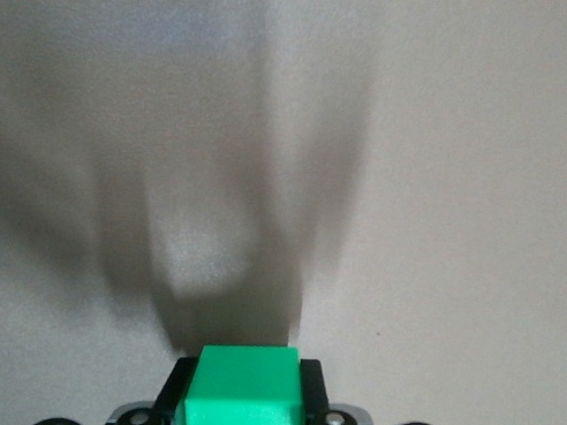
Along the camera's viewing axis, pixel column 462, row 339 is 189 millimeters out.
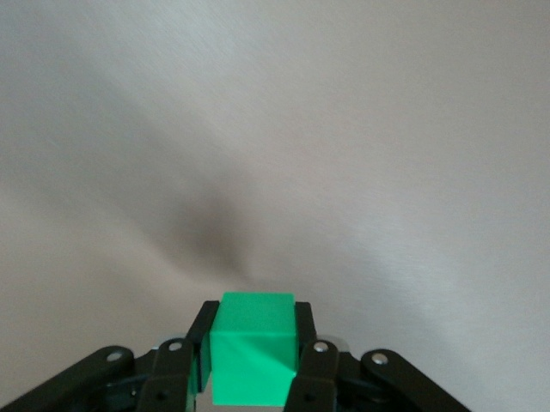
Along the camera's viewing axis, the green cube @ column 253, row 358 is 131 millimeters out.
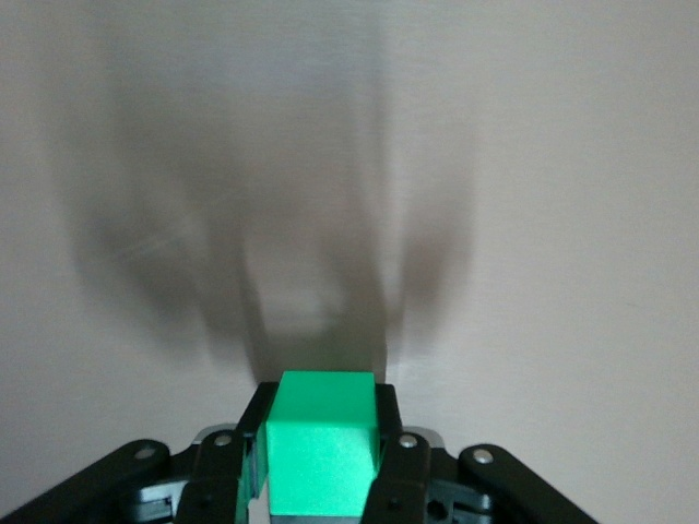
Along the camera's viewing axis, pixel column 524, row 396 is 169 millimeters out.
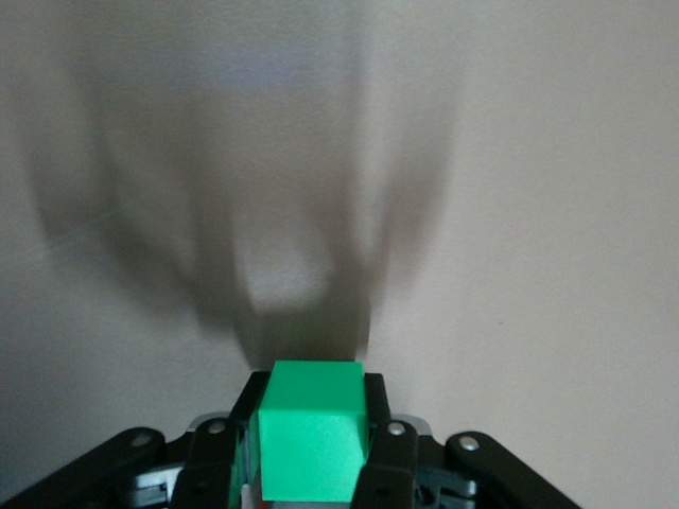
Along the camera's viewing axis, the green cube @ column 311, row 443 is 131 millimeters out.
